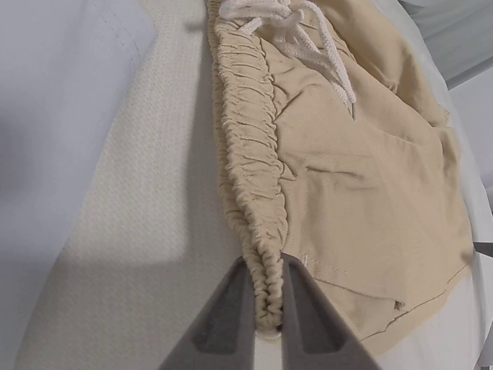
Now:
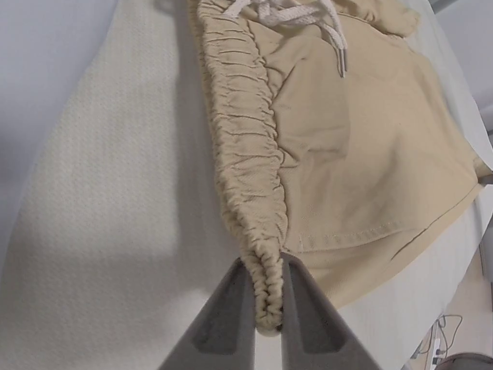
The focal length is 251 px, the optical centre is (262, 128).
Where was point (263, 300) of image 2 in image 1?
on the gripper
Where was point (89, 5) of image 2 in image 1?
[45, 185]
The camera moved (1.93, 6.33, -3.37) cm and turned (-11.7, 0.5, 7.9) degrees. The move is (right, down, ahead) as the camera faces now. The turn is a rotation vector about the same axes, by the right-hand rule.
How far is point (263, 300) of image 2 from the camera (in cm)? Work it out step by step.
Match in image 1: it moves with the camera, so can't triangulate
Estimated depth ≈ 6.8 cm
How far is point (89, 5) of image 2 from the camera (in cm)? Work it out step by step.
Match in image 1: (45, 185)
Lens distortion: too large to triangulate
Estimated depth ≈ 8.6 cm
